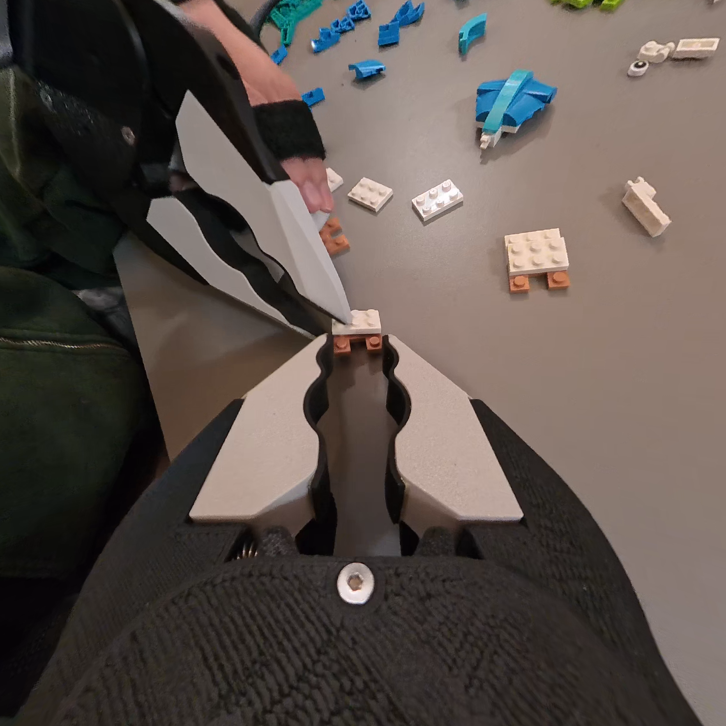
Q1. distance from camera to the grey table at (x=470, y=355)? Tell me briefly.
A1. Roughly 5.8 in from the viewpoint.

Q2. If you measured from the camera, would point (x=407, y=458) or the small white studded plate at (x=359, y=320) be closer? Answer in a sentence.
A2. It's point (x=407, y=458).

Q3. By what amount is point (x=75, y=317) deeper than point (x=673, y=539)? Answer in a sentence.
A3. Point (x=75, y=317) sits 6.7 in further back.

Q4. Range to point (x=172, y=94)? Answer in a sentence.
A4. I'd estimate 4.5 in.

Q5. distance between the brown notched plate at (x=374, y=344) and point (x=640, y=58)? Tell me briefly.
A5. 8.6 in or so.

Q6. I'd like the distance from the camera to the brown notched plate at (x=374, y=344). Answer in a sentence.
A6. The brown notched plate at (x=374, y=344) sits about 6.0 in away.

